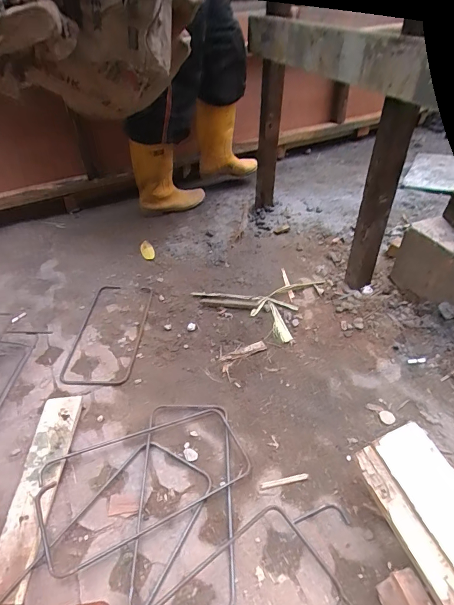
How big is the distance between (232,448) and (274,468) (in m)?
0.087

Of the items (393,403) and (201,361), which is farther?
(201,361)

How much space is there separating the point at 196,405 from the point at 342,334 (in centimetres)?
40.1

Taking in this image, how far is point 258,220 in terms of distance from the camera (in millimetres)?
1340

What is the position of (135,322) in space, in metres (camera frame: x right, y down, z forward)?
(-0.248, 0.055, 1.003)

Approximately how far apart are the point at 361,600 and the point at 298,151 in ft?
5.339

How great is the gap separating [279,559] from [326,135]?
65.79 inches

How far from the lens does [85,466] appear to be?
0.701 meters

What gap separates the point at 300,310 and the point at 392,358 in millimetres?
257

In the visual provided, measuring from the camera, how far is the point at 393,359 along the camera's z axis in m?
0.856

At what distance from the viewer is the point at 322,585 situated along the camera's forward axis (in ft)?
1.820

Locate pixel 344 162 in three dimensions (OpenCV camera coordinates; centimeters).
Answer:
(52.4, -62.7, 166.1)

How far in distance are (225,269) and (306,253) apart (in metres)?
0.267

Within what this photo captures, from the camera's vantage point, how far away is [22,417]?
31.24 inches

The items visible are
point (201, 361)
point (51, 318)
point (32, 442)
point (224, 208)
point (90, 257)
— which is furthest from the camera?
point (224, 208)

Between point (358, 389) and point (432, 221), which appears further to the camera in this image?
point (432, 221)

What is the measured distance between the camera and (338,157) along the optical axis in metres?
1.681

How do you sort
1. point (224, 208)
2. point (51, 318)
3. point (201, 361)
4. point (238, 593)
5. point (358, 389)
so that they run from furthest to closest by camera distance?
point (224, 208) > point (51, 318) > point (201, 361) > point (358, 389) > point (238, 593)

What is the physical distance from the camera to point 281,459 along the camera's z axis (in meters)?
0.700

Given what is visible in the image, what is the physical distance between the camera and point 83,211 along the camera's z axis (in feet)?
4.888

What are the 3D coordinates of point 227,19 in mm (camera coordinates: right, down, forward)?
(3, -821, 1076)

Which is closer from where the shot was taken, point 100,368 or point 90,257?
point 100,368

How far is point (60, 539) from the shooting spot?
607mm
